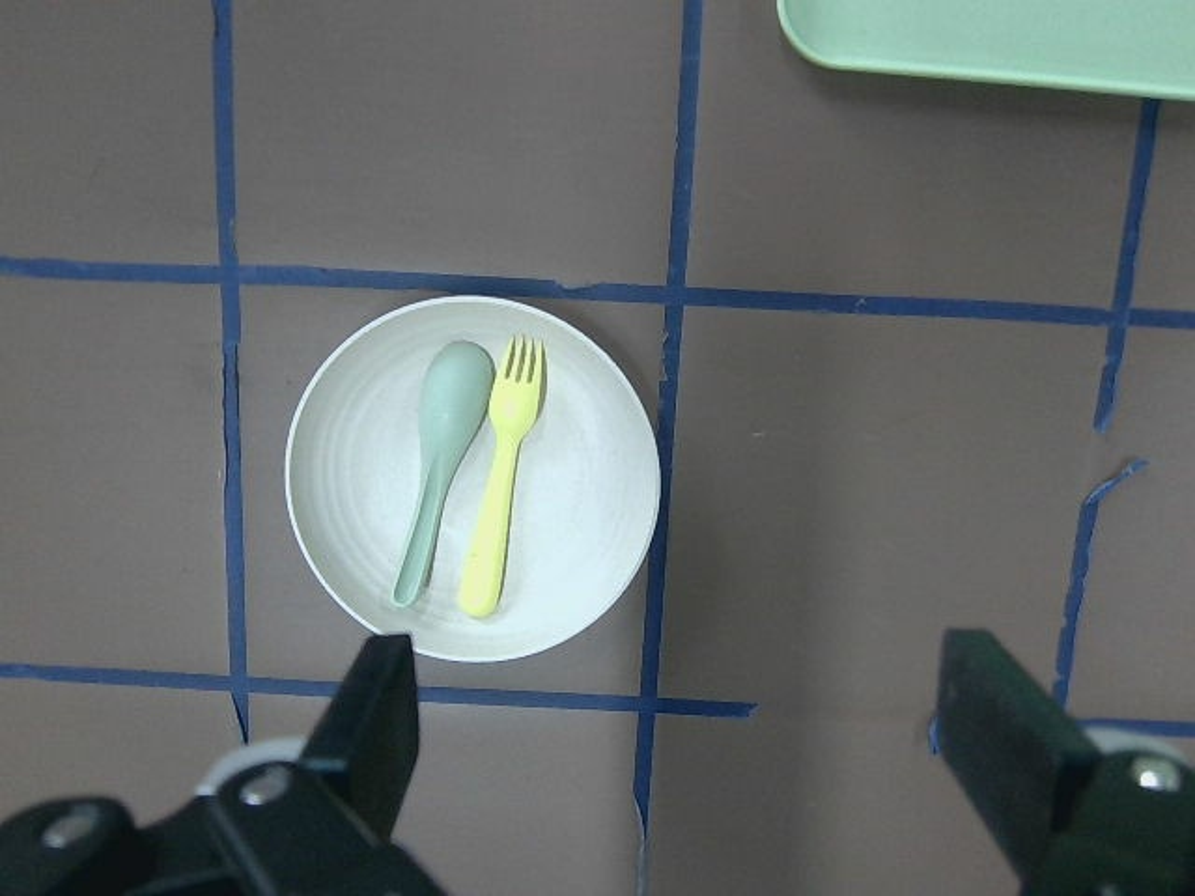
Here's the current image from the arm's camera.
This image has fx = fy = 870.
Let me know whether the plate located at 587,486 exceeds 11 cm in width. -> Yes.
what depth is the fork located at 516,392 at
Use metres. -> Roughly 0.462 m.
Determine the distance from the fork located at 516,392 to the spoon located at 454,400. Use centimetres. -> Roughly 3.3 cm.
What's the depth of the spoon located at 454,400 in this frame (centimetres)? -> Roughly 46.1 cm.
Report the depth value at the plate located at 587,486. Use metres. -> Roughly 0.486 m.
